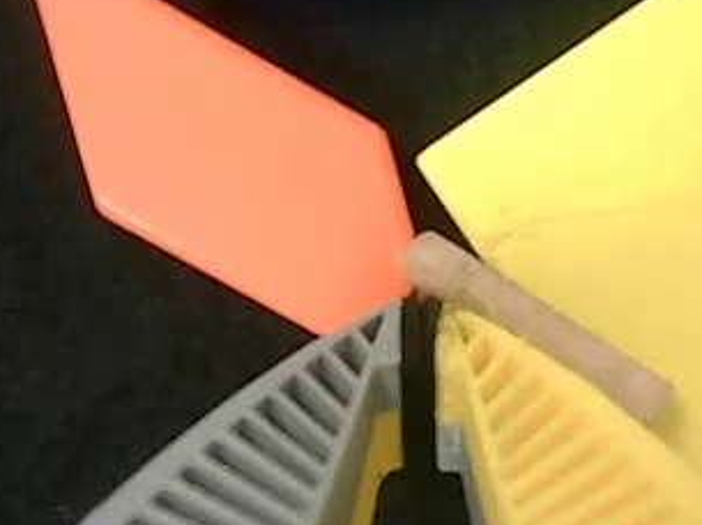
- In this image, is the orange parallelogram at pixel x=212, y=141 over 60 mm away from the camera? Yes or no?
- Yes
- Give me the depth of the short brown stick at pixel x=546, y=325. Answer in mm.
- 130 mm
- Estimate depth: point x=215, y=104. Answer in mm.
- 129 mm
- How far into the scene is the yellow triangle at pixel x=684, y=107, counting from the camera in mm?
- 131 mm
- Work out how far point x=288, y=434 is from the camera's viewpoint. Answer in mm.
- 109 mm
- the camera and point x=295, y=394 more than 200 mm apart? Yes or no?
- No
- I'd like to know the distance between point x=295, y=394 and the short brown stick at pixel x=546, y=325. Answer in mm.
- 34 mm
